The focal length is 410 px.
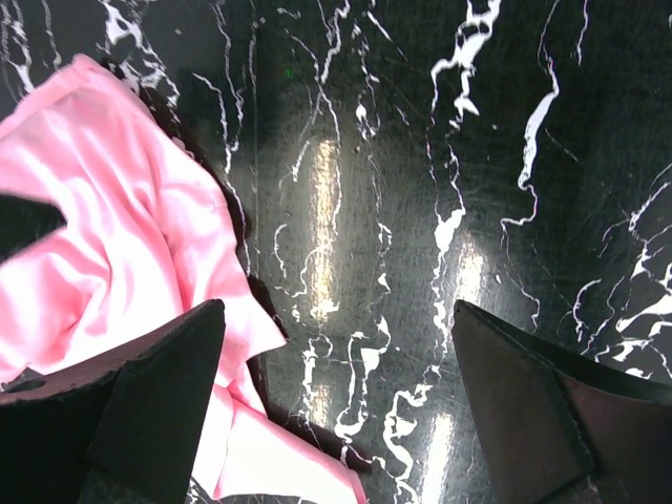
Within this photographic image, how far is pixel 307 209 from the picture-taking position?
0.267m

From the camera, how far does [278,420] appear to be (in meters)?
0.347

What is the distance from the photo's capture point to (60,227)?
20.2cm

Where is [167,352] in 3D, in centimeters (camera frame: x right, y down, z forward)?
(-4.3, 2.4, 10.1)

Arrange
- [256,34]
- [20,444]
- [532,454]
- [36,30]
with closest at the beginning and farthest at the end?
1. [20,444]
2. [532,454]
3. [256,34]
4. [36,30]

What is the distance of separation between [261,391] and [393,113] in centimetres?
24.1

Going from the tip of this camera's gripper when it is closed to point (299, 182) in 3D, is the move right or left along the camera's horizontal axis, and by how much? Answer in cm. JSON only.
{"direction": "left", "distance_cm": 2.4}

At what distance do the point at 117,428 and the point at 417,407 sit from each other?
249 mm

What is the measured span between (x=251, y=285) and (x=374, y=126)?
0.478 ft

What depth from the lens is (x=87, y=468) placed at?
0.230 feet

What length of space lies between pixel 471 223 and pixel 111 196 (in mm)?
237

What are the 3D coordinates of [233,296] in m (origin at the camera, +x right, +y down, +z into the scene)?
(-0.077, 0.029, 0.296)

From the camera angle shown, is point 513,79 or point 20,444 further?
point 513,79

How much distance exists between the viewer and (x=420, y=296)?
0.263 meters

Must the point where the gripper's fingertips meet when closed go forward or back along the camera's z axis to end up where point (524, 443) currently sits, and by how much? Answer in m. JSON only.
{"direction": "back", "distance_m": 0.058}

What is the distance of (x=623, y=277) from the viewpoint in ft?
0.723

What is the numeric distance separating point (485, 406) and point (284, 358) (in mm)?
225

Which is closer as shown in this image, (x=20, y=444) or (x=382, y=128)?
(x=20, y=444)

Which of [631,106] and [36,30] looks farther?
[36,30]

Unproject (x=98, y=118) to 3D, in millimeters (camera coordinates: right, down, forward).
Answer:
(-165, -94, 277)

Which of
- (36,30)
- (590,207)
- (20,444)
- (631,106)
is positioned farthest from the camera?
(36,30)

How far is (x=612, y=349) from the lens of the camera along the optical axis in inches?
9.27

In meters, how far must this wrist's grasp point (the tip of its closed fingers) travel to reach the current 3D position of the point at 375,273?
0.121

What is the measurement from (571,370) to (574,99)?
16.7 cm

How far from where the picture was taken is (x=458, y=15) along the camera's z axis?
0.202 metres

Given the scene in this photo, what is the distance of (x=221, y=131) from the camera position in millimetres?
268

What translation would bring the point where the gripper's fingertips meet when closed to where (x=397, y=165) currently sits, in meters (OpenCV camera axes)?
(0.035, -0.072, 0.089)
